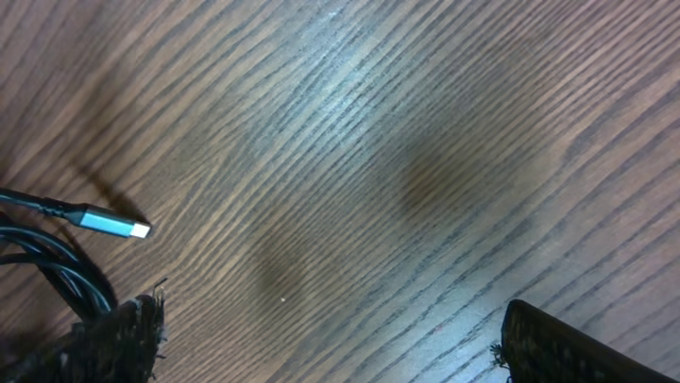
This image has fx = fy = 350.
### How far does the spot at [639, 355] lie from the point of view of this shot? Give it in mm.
Approx. 147 millimetres

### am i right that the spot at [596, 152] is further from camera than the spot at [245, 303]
No

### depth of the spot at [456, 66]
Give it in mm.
Approx. 140 millimetres

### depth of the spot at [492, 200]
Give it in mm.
Approx. 146 millimetres

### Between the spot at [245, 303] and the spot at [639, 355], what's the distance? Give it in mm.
Approx. 177 millimetres

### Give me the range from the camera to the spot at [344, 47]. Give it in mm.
Approx. 146 millimetres

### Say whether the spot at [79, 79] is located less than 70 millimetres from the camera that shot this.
No

